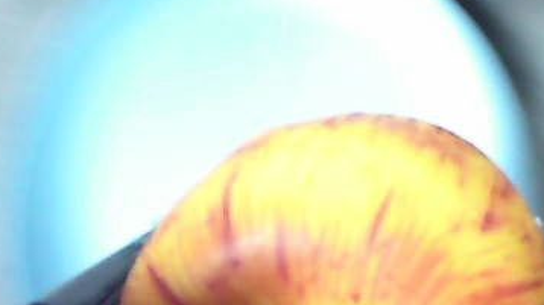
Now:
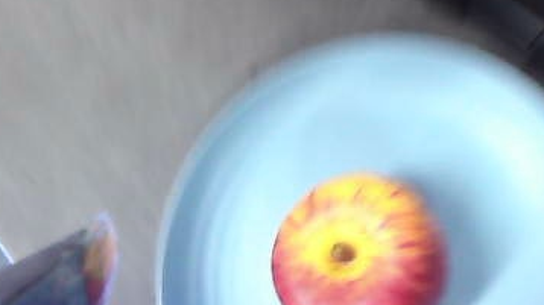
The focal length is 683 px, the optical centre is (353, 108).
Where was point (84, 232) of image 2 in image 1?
moved
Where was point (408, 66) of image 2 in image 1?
out of view
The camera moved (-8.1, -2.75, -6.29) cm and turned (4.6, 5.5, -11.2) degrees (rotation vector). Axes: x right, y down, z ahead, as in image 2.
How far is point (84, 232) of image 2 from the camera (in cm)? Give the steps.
Match in image 1: it moved, so can't triangulate
Estimated depth ≈ 10.0 cm
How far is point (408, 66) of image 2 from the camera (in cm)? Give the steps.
Match in image 1: out of view, so can't triangulate
Estimated depth ≈ 33.1 cm
